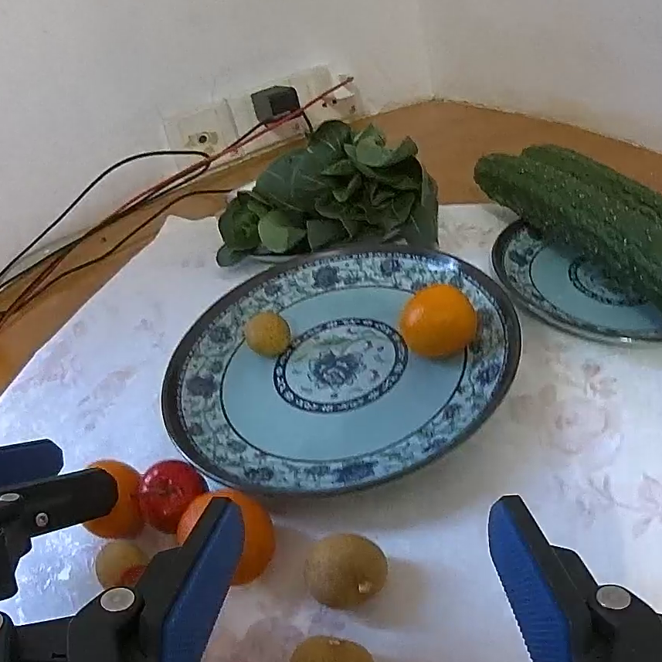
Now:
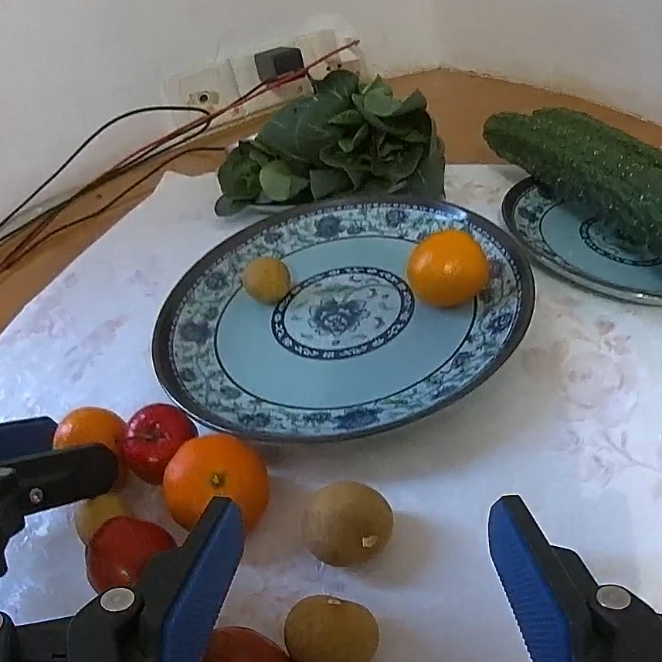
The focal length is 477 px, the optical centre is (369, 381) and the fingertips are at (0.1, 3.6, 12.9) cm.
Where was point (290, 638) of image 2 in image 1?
out of view
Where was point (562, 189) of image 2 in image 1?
[550, 232]
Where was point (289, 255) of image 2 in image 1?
[288, 307]
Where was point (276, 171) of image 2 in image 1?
[274, 222]
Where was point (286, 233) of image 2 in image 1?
[286, 285]
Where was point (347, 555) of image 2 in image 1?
[346, 600]
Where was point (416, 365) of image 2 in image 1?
[409, 418]
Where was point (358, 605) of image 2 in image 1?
[356, 644]
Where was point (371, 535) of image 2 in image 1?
[367, 582]
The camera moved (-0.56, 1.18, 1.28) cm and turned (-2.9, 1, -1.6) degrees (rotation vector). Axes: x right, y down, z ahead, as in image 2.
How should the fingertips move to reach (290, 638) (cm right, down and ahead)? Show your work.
Match in image 1: out of view, so can't triangulate
Estimated depth ≈ 11.1 cm
Right of the camera ≈ -2.1 cm
Down from the camera ≈ 6.8 cm
Offset = (right, down, depth) - fingertips = (-2.1, 6.8, 11.1) - (0.1, 3.6, 12.9) = (-2.2, 3.2, -1.8) cm
Would closing now pinch that exact spot? no
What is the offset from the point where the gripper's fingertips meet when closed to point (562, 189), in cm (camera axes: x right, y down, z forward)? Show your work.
Match in image 1: (550, 232)
Lens distortion: too large to triangulate
Estimated depth ≈ 23.9 cm
Right of the camera ≈ 11.0 cm
Down from the camera ≈ -10.9 cm
Offset = (right, down, depth) - fingertips = (11.0, -10.9, 23.9) - (0.1, 3.6, 12.9) = (10.9, -14.5, 11.0) cm
Would closing now pinch that exact spot? no
